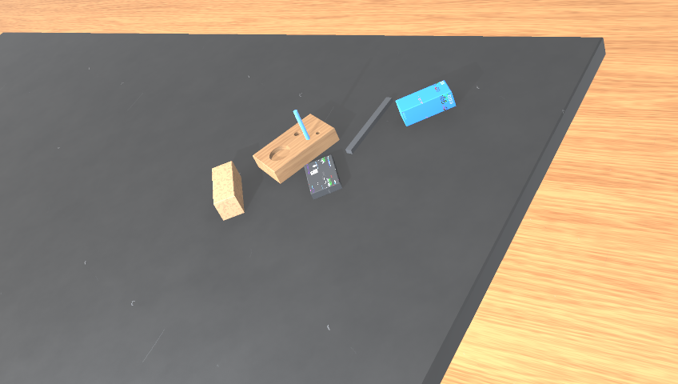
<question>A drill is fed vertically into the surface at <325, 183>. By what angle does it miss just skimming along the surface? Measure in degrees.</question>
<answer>88</answer>
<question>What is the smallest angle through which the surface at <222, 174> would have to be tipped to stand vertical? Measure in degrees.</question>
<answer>90</answer>
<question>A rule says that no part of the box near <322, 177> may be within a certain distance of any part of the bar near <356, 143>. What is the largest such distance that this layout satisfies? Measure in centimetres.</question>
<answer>1.9</answer>
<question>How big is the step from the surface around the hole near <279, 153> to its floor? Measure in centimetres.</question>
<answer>0.7</answer>
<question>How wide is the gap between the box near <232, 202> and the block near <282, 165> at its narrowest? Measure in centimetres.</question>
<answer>2.7</answer>
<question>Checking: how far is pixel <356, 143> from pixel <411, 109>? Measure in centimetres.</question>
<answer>8.3</answer>
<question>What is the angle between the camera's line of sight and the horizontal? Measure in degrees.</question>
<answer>38</answer>
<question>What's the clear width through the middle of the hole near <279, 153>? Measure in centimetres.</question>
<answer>3.0</answer>
